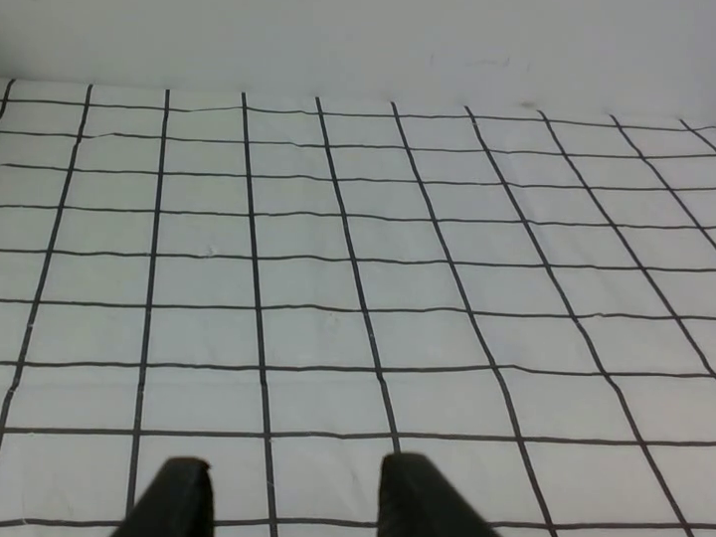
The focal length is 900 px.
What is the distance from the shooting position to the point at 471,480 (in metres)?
0.326

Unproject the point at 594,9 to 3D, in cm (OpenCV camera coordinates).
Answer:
(14.2, -15.8, 57.2)

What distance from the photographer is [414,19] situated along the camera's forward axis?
0.562m

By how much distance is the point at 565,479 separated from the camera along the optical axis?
33.4cm

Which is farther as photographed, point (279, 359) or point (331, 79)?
point (331, 79)

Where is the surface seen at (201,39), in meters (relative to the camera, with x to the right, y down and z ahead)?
(-0.096, -0.141, 0.553)

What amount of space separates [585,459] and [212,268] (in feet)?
0.592

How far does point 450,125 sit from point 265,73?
12.1 cm

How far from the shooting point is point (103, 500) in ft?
0.964

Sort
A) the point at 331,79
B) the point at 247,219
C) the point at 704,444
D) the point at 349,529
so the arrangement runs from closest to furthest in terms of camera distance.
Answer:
the point at 349,529, the point at 704,444, the point at 247,219, the point at 331,79

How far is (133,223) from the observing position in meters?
0.435

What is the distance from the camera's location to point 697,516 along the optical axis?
32.8 centimetres

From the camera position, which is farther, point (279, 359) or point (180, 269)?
point (180, 269)

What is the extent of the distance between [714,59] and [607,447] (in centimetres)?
34.5

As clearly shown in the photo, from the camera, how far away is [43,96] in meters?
0.535

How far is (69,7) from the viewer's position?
1.745ft

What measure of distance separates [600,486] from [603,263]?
0.153 metres

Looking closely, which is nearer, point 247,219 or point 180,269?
point 180,269

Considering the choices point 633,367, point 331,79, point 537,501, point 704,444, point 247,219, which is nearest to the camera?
point 537,501

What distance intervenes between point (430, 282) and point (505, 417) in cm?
8.9

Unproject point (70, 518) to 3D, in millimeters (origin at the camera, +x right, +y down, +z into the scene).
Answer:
(-94, 82, 286)

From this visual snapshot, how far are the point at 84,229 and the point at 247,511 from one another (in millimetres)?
188

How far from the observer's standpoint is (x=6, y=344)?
35.0cm
